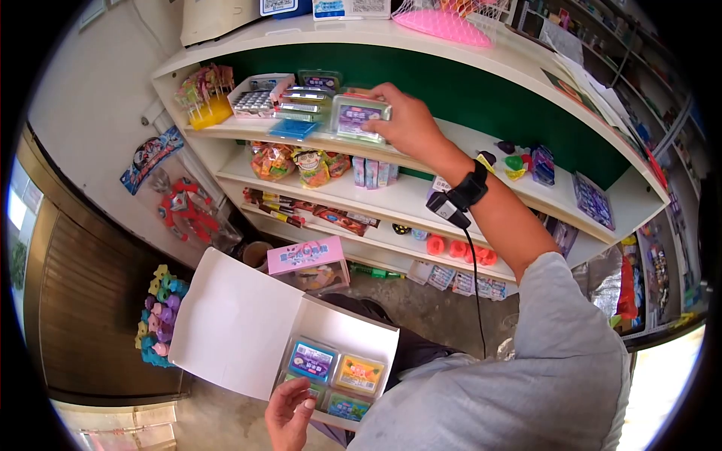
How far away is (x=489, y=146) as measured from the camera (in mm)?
403

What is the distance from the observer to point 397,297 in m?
1.02

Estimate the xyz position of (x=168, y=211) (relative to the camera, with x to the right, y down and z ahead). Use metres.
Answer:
(-0.625, -0.067, 0.549)

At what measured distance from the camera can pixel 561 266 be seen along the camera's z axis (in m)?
0.23

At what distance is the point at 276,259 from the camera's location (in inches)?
28.13

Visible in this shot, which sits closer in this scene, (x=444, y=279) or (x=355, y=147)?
(x=355, y=147)

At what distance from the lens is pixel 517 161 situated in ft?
1.19

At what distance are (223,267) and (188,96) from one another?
39.8cm

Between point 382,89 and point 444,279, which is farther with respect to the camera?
point 444,279

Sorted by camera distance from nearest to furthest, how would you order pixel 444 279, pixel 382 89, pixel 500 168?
pixel 382 89 → pixel 500 168 → pixel 444 279

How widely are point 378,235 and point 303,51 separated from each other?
0.64m

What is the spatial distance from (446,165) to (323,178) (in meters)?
0.39

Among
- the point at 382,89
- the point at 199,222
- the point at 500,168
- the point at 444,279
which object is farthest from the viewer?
the point at 444,279

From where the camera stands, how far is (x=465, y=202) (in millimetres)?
307

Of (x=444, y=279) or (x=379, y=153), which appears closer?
(x=379, y=153)

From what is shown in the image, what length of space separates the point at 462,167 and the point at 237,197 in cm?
83.5

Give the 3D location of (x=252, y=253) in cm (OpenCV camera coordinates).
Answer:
(-46.9, 9.2, 90.5)

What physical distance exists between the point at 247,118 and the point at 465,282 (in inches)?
38.45

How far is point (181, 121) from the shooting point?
0.42m

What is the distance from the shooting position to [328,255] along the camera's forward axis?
28.44 inches

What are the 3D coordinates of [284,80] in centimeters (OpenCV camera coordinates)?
(-16.5, -31.9, 39.2)

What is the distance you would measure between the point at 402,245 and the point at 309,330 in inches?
17.12

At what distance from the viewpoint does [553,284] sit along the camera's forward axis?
207 mm
